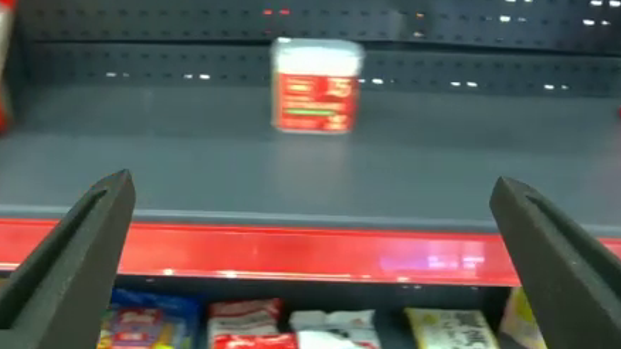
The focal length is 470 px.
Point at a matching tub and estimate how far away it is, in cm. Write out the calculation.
Pixel: (315, 84)
Opposite edges: (314, 133), (318, 39)
Apparent size = sqrt((318 - 314)**2 + (133 - 39)**2) = 94 px
Physical size ~ 9.5 cm
Depth = focal length * physical size / apparent size = 470 * 9.5 / 94 = 47.5 cm
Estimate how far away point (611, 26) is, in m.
0.578
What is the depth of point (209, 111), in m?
0.541
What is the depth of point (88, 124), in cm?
50.6
